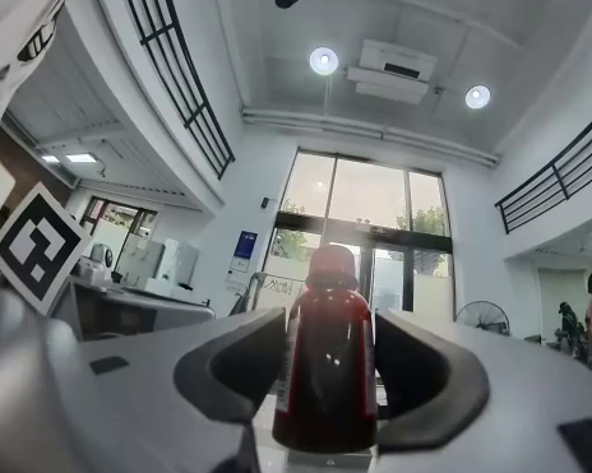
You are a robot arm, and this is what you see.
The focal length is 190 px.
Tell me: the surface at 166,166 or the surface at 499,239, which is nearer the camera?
That's the surface at 166,166.
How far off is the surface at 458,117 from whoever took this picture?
About 10.0 feet.
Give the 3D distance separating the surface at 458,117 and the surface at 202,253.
About 20.6 feet apart.
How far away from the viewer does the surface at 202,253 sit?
It's about 10.7 feet away.
